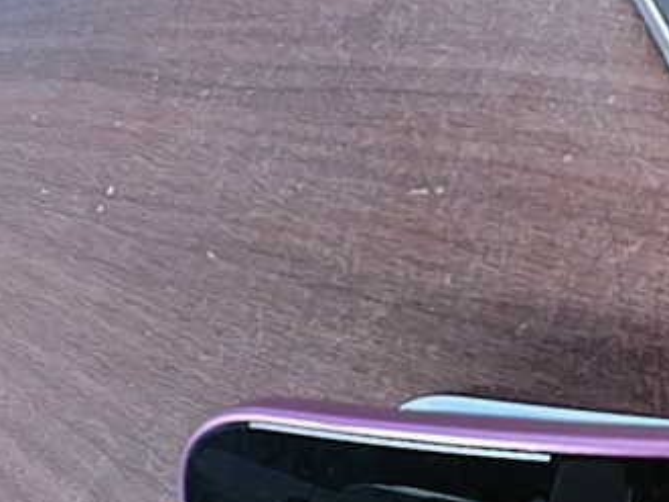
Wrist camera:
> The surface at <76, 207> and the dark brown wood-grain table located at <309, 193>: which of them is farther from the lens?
surface at <76, 207>
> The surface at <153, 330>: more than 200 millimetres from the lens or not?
No
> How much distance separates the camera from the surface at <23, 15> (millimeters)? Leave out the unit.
247
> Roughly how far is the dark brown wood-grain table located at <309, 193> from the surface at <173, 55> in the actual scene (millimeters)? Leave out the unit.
73
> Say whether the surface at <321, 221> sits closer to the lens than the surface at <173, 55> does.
Yes
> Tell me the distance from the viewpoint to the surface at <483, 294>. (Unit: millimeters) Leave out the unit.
138
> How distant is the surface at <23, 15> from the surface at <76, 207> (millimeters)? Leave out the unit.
109
